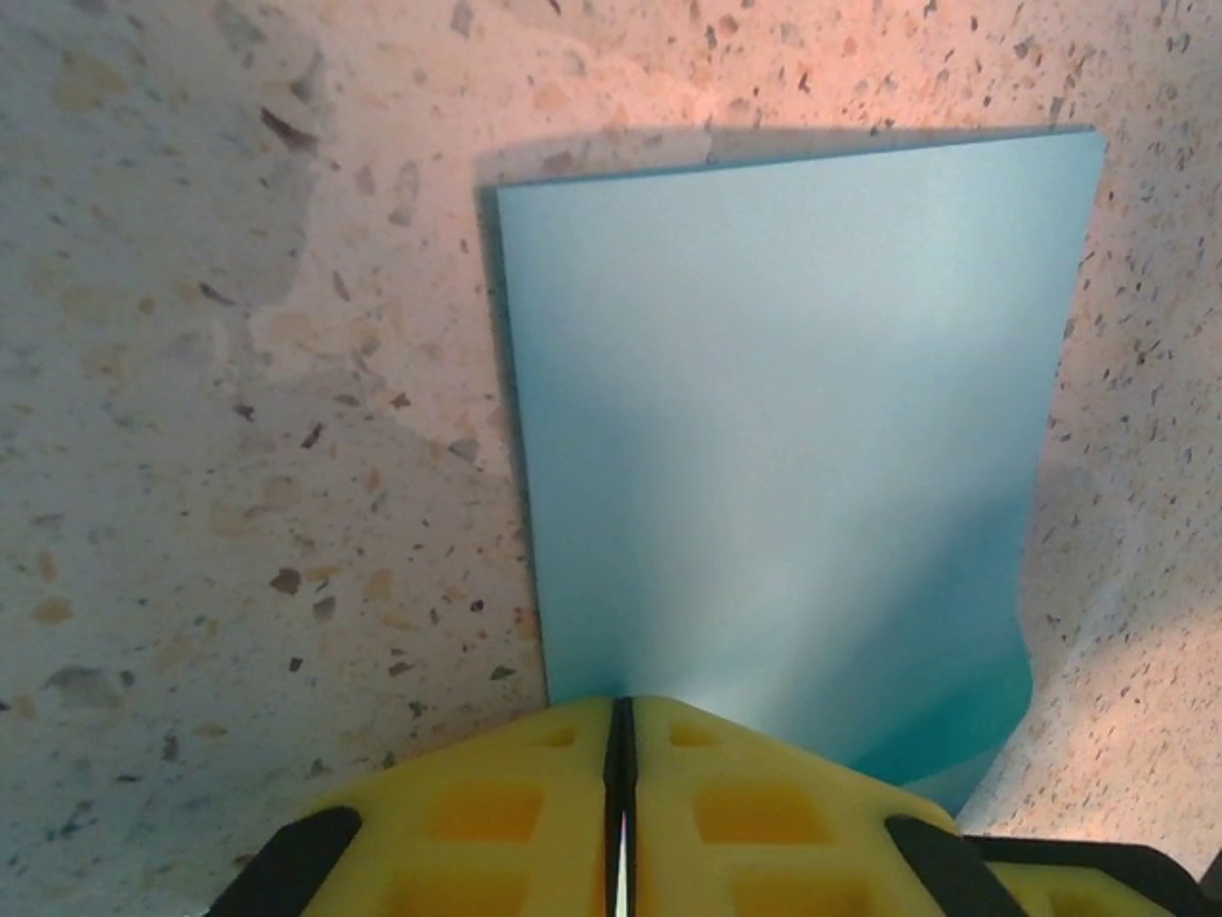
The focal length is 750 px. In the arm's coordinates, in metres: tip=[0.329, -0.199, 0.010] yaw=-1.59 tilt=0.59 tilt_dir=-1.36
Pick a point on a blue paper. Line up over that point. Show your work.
Blue paper: at (787, 363)
Going straight down, the gripper lands at: (616, 725)
Gap right in the picture: about 0.024 m
Gap up in the picture: about 0.043 m
Picture right, in the arm's axes = (cos(yaw), sin(yaw)) = (cos(-1.59), sin(-1.59)) = (-0.019, -1.000)
Picture up, in the arm's axes = (-sin(yaw), cos(yaw)) = (1.000, -0.019)
Move = gap right * picture right + gap up * picture up = 0.024 * (-0.019, -1.000) + 0.043 * (1.000, -0.019) = (0.043, -0.025) m
New position = tip + move = (0.329, -0.199) + (0.043, -0.025) = (0.372, -0.224) m
Length of the move = sqrt(0.043^2 + (-0.025)^2) = 0.050 m
Lined up before moving (within 0.02 m)? 0.050 >= 0.02, so no
